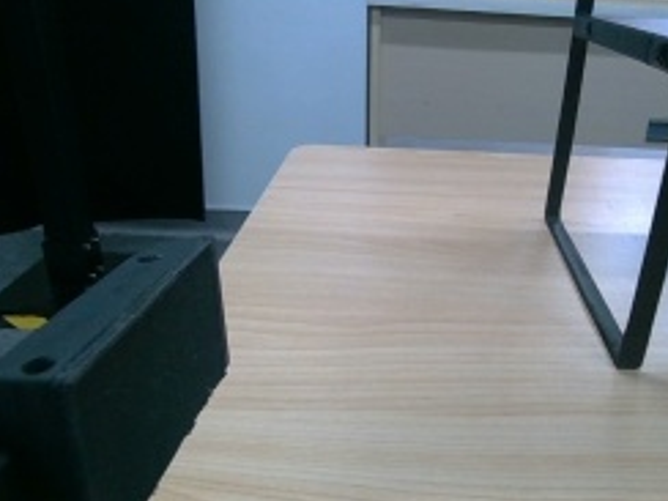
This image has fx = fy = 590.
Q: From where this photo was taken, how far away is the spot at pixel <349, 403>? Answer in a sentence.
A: I'd estimate 277mm.
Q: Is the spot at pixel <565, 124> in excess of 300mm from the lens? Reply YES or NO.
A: YES
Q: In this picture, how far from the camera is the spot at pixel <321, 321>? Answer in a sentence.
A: It's roughly 341mm from the lens.
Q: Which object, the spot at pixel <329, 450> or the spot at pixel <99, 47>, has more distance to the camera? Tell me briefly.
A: The spot at pixel <99, 47>, by depth.
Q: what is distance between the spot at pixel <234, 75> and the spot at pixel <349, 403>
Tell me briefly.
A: Looks like 1500mm.
